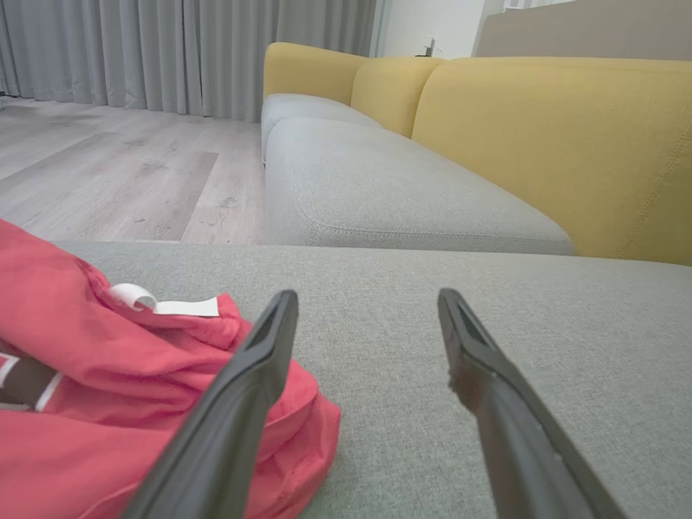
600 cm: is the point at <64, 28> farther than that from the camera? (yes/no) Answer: No.
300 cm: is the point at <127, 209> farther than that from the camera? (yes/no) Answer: No.
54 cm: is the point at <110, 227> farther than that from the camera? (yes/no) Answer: Yes.
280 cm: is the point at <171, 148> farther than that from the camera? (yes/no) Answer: No.
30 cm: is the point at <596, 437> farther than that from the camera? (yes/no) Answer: No.
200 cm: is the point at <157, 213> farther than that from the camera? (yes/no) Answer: No.
